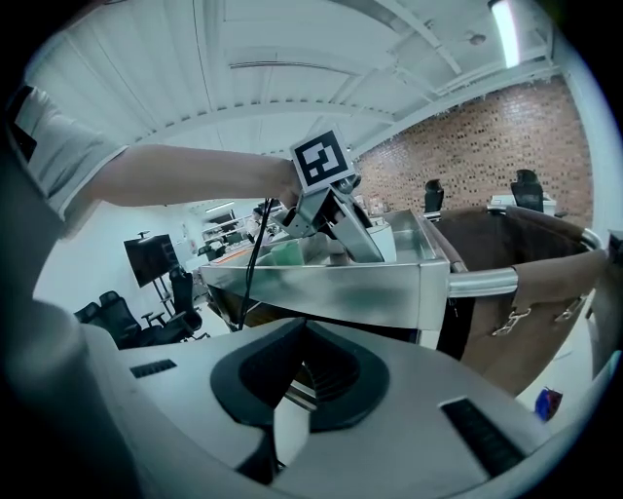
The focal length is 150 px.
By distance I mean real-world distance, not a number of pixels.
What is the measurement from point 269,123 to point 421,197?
3420mm

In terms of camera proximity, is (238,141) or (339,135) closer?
(339,135)

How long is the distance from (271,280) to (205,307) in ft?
10.871

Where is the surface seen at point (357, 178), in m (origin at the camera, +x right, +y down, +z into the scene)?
(0.073, -0.102, 0.200)

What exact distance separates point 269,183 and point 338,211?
9.8 centimetres

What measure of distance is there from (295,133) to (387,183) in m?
2.536

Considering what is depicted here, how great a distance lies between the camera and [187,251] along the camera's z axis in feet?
9.597

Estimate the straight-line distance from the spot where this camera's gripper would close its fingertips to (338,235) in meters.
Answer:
0.109

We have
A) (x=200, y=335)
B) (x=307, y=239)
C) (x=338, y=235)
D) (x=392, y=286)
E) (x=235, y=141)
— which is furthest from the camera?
(x=235, y=141)

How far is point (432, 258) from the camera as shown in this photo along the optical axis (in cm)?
10.9

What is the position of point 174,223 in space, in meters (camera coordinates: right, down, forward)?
(-3.704, -0.653, 3.204)

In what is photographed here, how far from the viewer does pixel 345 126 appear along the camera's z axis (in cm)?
265.8

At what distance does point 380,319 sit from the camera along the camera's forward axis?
149mm

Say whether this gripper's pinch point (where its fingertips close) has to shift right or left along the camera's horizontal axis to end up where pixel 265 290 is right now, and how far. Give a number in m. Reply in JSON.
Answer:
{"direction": "left", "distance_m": 0.077}

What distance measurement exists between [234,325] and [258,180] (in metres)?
0.722

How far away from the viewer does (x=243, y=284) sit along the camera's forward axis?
0.321 meters

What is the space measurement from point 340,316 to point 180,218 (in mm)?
5140

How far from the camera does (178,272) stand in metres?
1.417

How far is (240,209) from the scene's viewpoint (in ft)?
16.440

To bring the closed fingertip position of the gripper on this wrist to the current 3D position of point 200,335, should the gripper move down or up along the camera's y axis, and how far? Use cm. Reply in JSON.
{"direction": "down", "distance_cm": 120.6}

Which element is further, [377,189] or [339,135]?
[377,189]

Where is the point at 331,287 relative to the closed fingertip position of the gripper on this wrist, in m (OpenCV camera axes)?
(0.035, -0.004, 0.069)

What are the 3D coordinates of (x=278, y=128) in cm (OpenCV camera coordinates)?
(-55.8, -223.6, 228.6)

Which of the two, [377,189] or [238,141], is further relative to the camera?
[377,189]

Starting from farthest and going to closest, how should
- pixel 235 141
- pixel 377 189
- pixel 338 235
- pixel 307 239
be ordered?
pixel 377 189 > pixel 235 141 > pixel 307 239 > pixel 338 235

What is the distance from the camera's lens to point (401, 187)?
3.052 m

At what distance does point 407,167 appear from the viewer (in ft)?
8.900
